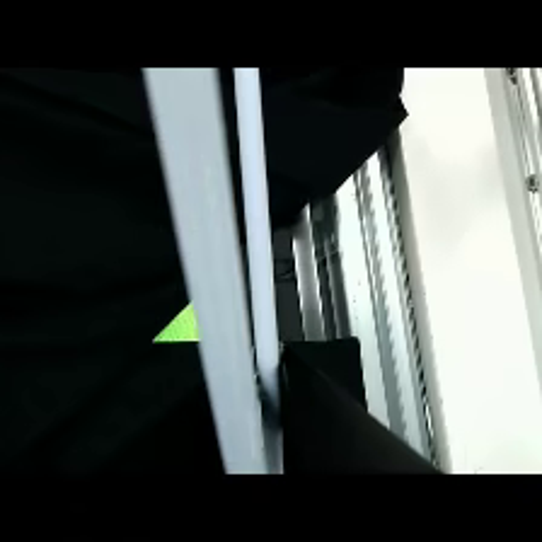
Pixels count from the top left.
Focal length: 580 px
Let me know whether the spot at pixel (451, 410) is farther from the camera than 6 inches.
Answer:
yes
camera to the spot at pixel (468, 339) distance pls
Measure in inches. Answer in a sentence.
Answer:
Along the camera's viewing axis, the spot at pixel (468, 339) is 12.5 inches out.
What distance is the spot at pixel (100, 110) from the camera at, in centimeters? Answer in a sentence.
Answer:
The camera sees the spot at pixel (100, 110) at a depth of 26.0 centimeters.
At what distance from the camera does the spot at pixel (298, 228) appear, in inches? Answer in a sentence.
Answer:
Along the camera's viewing axis, the spot at pixel (298, 228) is 12.2 inches out.
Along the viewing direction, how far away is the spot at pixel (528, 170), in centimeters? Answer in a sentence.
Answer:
Along the camera's viewing axis, the spot at pixel (528, 170) is 33.4 centimeters out.
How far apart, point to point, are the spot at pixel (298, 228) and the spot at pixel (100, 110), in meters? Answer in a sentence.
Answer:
A string stretched from the spot at pixel (298, 228) to the spot at pixel (100, 110) would measure 0.116 meters.
